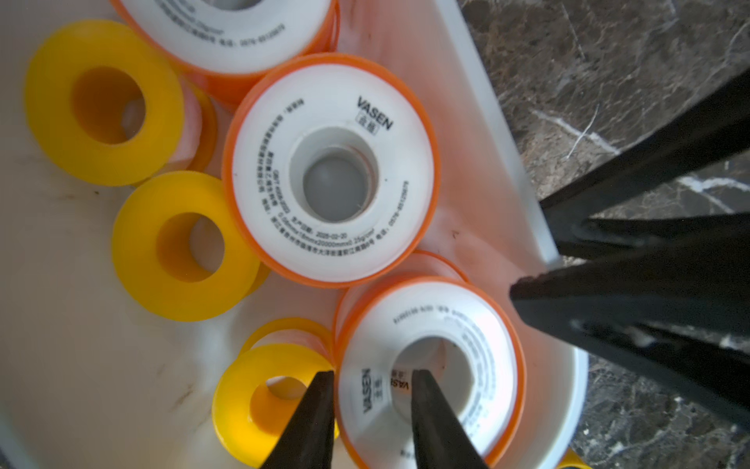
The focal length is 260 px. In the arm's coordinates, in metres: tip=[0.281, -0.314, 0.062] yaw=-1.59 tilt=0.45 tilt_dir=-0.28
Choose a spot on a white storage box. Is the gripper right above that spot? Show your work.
White storage box: pixel (110, 375)
Going straight down, the gripper lands at: (372, 382)
Gap right in the image ≈ -0.094 m
Gap up in the image ≈ 0.001 m
Image right, in the arm's axes = (cos(yaw), sin(yaw)) = (cos(-1.59), sin(-1.59)) = (-0.019, -1.000)
Image up, in the arm's axes = (-sin(yaw), cos(yaw)) = (1.000, -0.019)
Move = gap right · image right + gap up · image up = -0.094 · (-0.019, -1.000) + 0.001 · (1.000, -0.019) = (0.003, 0.094) m
Goal = tip + move = (0.281, -0.314) + (0.003, 0.094) = (0.284, -0.220) m
Length of the move = √(0.003² + 0.094²) = 0.094 m
Lined up (within 0.02 m)? 0.094 ≥ 0.02, so no
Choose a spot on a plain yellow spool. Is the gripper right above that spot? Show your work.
Plain yellow spool: pixel (175, 289)
Going straight down, the gripper lands at: (372, 382)
Gap right in the image ≈ -0.078 m
Gap up in the image ≈ 0.029 m
Image right, in the arm's axes = (cos(yaw), sin(yaw)) = (cos(-1.59), sin(-1.59)) = (-0.019, -1.000)
Image up, in the arm's axes = (-sin(yaw), cos(yaw)) = (1.000, -0.019)
Move = gap right · image right + gap up · image up = -0.078 · (-0.019, -1.000) + 0.029 · (1.000, -0.019) = (0.030, 0.077) m
Goal = tip + move = (0.281, -0.314) + (0.030, 0.077) = (0.311, -0.237) m
Length of the move = √(0.030² + 0.077²) = 0.083 m
Lined up (within 0.02 m)? 0.083 ≥ 0.02, so no
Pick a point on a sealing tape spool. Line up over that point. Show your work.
Sealing tape spool: pixel (329, 113)
Going straight down, the gripper lands at: (372, 382)
Gap right in the image ≈ -0.015 m
Gap up in the image ≈ 0.088 m
Image right, in the arm's axes = (cos(yaw), sin(yaw)) = (cos(-1.59), sin(-1.59)) = (-0.019, -1.000)
Image up, in the arm's axes = (-sin(yaw), cos(yaw)) = (1.000, -0.019)
Move = gap right · image right + gap up · image up = -0.015 · (-0.019, -1.000) + 0.088 · (1.000, -0.019) = (0.088, 0.013) m
Goal = tip + move = (0.281, -0.314) + (0.088, 0.013) = (0.369, -0.301) m
Length of the move = √(0.088² + 0.013²) = 0.089 m
Lined up to begin with (within 0.02 m)? 0.089 ≥ 0.02, so no
